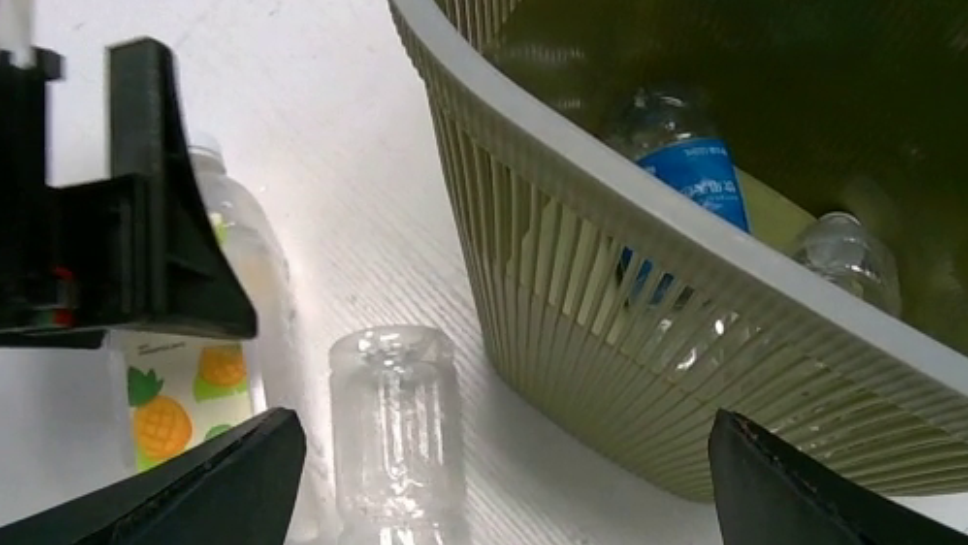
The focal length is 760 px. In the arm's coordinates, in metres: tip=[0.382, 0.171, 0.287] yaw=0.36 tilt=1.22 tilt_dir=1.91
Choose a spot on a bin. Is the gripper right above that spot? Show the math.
Bin: at (918, 43)
Where the gripper would land: (487, 539)
Gap right in the picture ≈ 0.184 m
Gap up in the picture ≈ 0.207 m
Picture right, in the arm's axes = (cos(yaw), sin(yaw)) = (cos(0.36), sin(0.36)) = (0.936, 0.352)
Picture up, in the arm's axes = (-sin(yaw), cos(yaw)) = (-0.352, 0.936)
Move = gap right * picture right + gap up * picture up = 0.184 * (0.936, 0.352) + 0.207 * (-0.352, 0.936) = (0.099, 0.259) m
Target = tip + move = (0.382, 0.171) + (0.099, 0.259) = (0.481, 0.430) m
Distance to move = sqrt(0.099^2 + 0.259^2) = 0.277 m
Lined up (within 0.02 m)? 0.277 >= 0.02, so no
